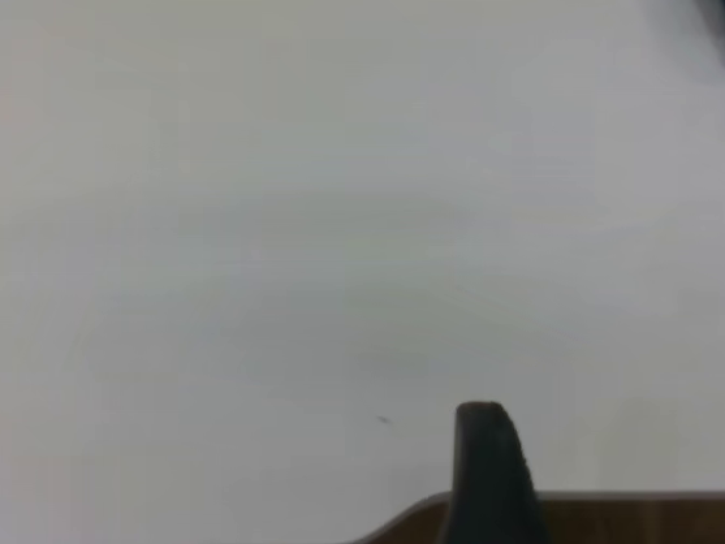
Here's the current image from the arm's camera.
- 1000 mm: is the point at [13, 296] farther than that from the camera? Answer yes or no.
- no
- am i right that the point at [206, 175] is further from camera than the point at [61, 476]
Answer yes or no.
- yes
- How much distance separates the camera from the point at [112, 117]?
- 486 mm
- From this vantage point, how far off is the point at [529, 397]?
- 392 mm
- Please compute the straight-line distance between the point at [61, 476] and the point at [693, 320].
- 320 mm
